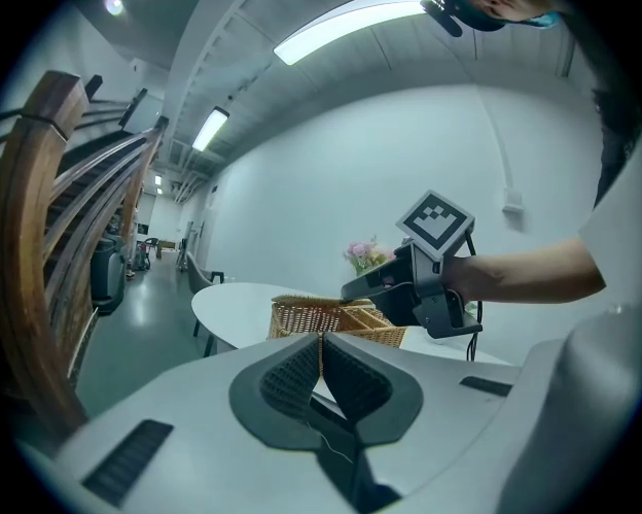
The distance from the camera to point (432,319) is 14 centimetres.
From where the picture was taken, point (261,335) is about 34 centimetres away.
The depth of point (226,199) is 208 centimetres.
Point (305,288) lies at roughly 94 centimetres from the camera.
